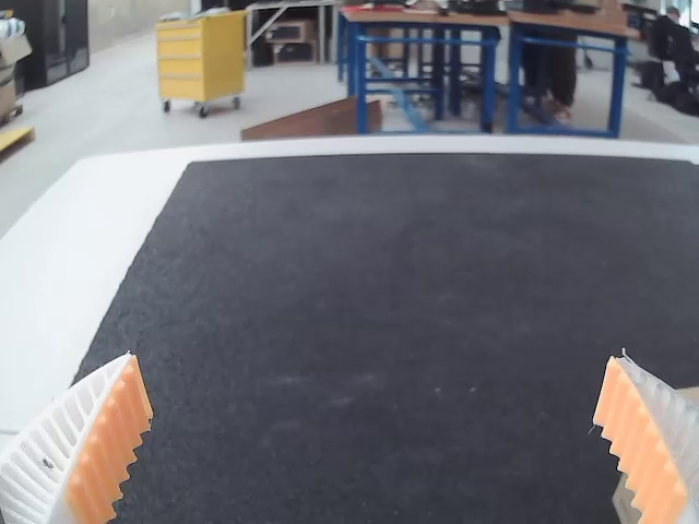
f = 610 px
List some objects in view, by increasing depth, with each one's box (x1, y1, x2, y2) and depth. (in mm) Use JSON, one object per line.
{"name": "blue metal workbench", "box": [507, 12, 628, 138], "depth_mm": 2784}
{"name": "brown wooden board", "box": [241, 97, 382, 141], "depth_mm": 2880}
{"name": "yellow tool cabinet", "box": [156, 11, 246, 118], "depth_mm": 3912}
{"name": "blue metal workbench", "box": [337, 11, 507, 134], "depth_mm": 3928}
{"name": "cardboard box", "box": [265, 20, 316, 44], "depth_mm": 5691}
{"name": "black cabinet", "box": [0, 0, 90, 90], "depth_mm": 5710}

